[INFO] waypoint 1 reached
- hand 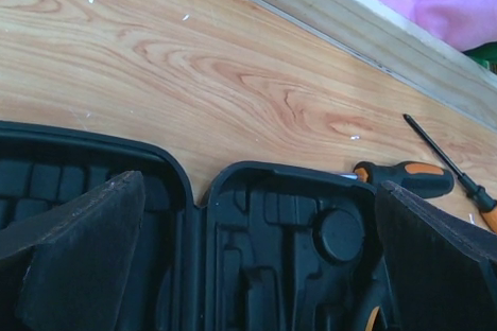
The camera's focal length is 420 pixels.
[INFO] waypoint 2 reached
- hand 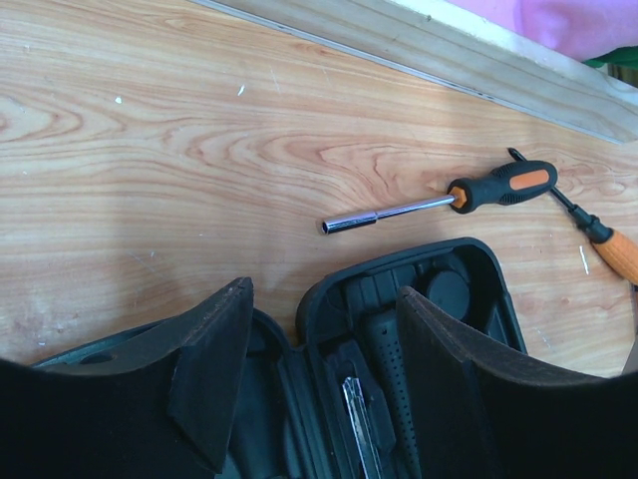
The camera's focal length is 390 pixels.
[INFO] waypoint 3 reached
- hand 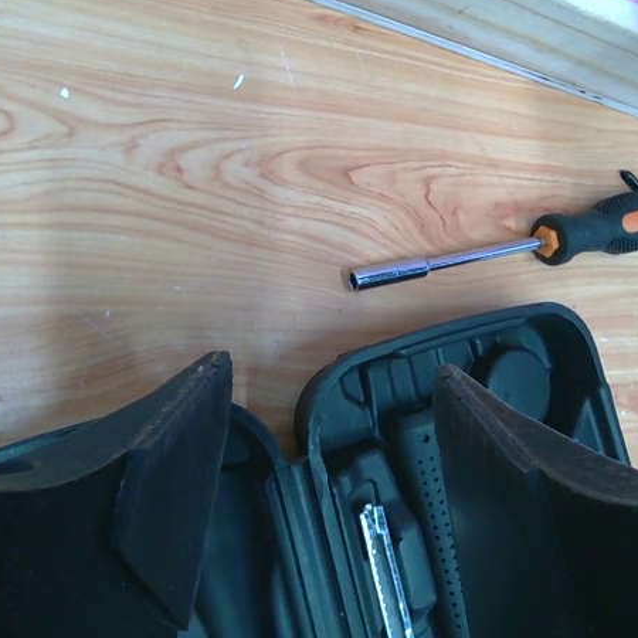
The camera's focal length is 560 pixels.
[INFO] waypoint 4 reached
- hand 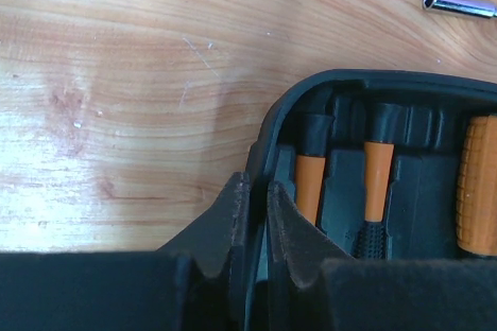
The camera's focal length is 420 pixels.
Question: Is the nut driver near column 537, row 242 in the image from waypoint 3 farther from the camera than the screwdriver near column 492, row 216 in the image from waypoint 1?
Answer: no

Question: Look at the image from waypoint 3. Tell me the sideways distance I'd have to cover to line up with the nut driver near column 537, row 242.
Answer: right by 0.095 meters

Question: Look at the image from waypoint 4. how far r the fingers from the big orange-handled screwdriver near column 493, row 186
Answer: 0.103 meters

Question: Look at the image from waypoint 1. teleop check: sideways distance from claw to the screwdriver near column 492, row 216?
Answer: right by 0.217 meters

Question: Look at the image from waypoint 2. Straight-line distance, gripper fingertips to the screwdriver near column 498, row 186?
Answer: 0.181 meters

